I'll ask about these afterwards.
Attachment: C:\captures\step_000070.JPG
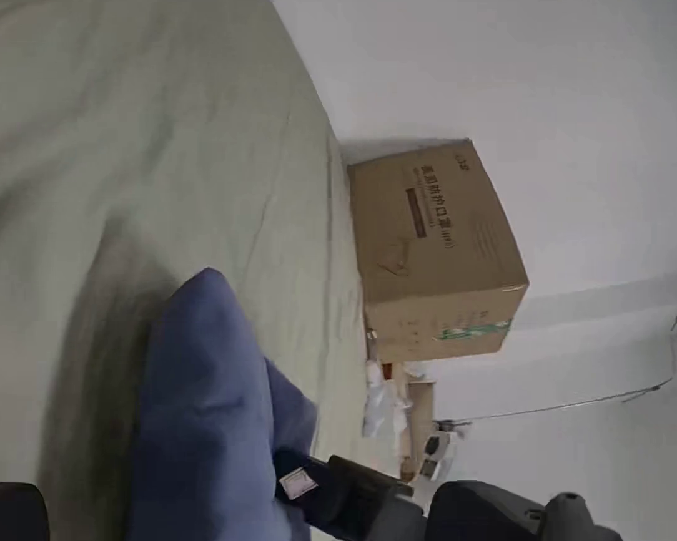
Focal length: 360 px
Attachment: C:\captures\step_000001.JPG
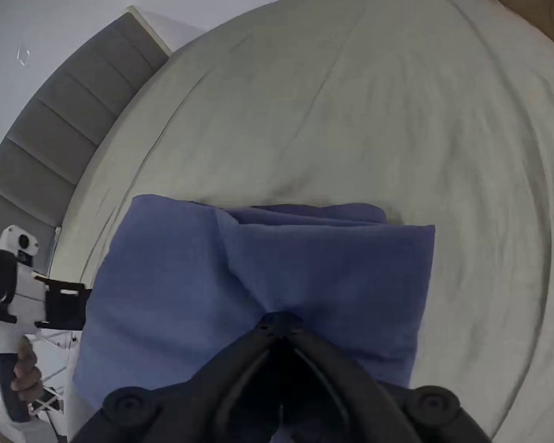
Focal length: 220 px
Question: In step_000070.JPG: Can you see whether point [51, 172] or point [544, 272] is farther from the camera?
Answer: Point [544, 272].

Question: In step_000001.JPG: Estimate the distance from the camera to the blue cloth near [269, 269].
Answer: 5 inches.

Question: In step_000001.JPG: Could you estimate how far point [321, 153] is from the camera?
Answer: 7 inches.

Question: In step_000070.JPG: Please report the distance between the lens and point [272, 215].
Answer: 15 inches.

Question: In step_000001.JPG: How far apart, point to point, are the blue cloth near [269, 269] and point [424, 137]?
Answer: 6 inches.

